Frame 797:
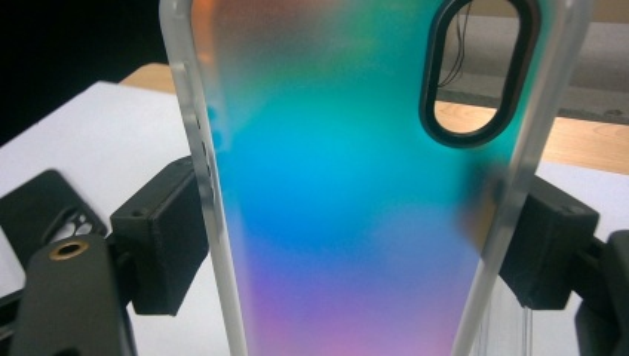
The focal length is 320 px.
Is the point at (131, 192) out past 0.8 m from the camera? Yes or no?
No.
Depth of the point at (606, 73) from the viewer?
About 1.50 m.
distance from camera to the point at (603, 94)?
About 1.53 m.
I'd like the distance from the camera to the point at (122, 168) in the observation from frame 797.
About 0.40 m.
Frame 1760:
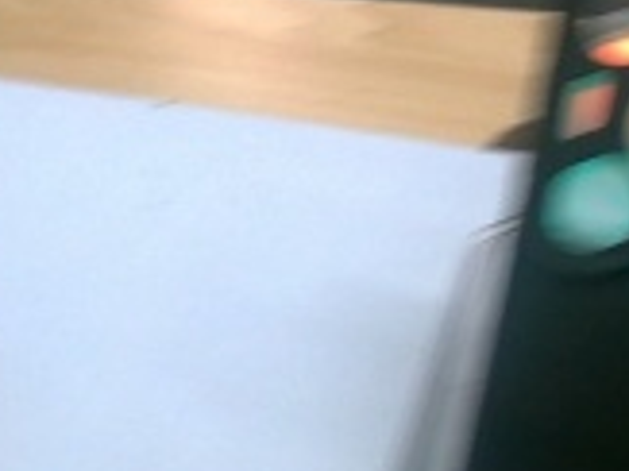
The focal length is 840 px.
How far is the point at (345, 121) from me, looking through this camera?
About 0.36 m.
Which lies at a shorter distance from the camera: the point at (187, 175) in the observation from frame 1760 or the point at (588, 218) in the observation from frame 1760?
The point at (588, 218) in the observation from frame 1760.
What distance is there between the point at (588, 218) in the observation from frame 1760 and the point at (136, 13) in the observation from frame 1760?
About 0.33 m.
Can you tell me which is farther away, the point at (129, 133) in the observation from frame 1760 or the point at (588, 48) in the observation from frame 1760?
The point at (129, 133) in the observation from frame 1760.
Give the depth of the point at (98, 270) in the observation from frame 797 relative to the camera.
About 0.06 m.
